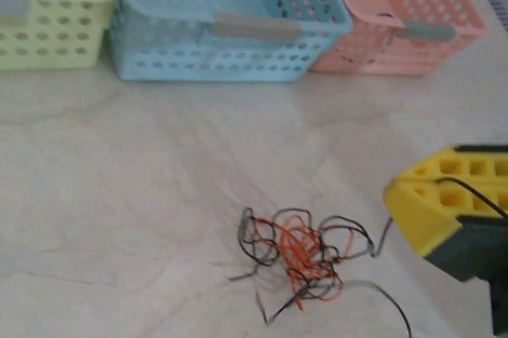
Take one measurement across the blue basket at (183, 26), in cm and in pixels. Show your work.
True size ≈ 20.6 cm
Opposite edges: (111, 26), (351, 26)
Apparent size = 351 − 111 = 240 px
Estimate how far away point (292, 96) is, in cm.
43.4
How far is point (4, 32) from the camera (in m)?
0.292
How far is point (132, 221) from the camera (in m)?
0.318
